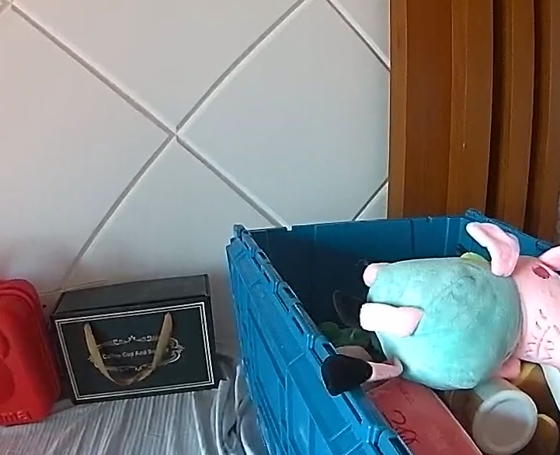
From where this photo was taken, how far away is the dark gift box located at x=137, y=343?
Looks like 74.1 centimetres.
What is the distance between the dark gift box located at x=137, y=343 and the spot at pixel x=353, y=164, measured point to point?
Approximately 56.8 centimetres.
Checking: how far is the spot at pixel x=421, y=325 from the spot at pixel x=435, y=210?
approx 75.6 centimetres
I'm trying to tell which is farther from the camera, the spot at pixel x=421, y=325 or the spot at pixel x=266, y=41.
The spot at pixel x=266, y=41 lies farther out.
